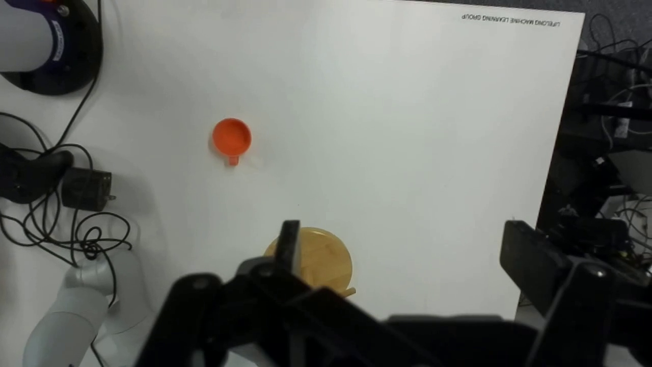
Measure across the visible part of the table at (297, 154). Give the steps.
Actual span ~ 77.9 cm
Opposite edges: (82, 144), (549, 166)
Apparent span = sqrt((549 - 82)**2 + (166 - 144)**2) = 468 px
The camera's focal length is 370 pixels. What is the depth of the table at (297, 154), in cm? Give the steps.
Depth = focal length * actual span / apparent span = 370 * 77.9 / 468 = 61.6 cm
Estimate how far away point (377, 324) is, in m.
0.086
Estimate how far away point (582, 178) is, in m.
1.278
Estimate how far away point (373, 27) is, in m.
0.564
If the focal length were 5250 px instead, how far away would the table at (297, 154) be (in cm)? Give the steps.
Depth = focal length * actual span / apparent span = 5250 * 77.9 / 468 = 873.9 cm
